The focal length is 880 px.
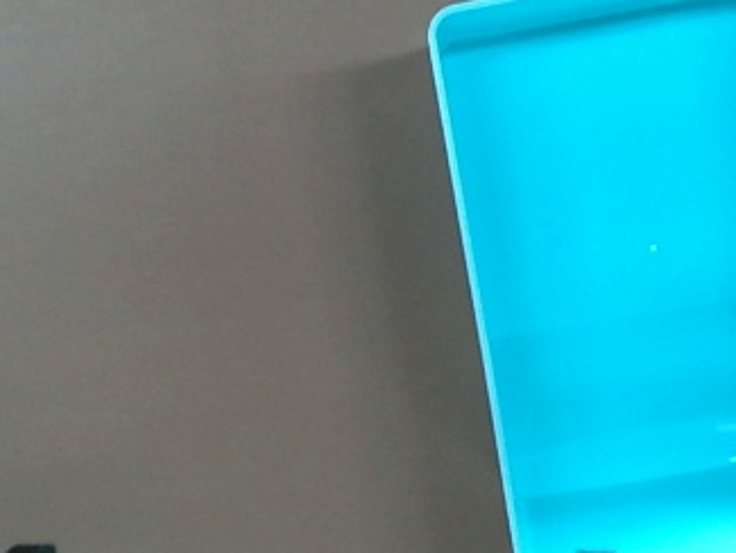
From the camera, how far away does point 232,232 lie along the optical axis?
1.813 ft

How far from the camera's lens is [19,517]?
0.590 metres

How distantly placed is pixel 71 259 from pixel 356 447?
0.719 ft

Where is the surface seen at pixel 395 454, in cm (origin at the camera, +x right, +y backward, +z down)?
(1.8, -57.7, 11.6)

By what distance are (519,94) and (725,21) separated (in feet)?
0.432

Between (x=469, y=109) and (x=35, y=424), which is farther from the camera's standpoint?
(x=35, y=424)

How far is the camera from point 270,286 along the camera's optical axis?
558mm

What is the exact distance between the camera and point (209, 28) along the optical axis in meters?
0.530

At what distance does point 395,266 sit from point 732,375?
0.754 ft

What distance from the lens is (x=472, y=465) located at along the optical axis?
577 millimetres

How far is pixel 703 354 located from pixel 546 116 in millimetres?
184

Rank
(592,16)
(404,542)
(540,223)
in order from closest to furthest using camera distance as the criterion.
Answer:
(592,16), (540,223), (404,542)

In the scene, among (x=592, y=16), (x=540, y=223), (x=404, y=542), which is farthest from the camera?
(x=404, y=542)

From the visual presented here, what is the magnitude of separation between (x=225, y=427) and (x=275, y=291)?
97 millimetres

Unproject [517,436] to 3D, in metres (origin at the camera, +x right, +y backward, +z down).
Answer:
(0.098, -0.575, 0.104)

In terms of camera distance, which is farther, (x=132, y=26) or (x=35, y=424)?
(x=35, y=424)

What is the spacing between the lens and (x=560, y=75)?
530 millimetres

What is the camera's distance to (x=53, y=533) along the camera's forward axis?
59.2cm

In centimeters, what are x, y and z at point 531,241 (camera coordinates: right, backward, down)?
(10.3, -55.0, -2.2)

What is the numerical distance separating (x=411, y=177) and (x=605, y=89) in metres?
0.131

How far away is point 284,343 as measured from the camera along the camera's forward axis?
0.565 metres

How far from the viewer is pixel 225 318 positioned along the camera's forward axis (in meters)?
0.563
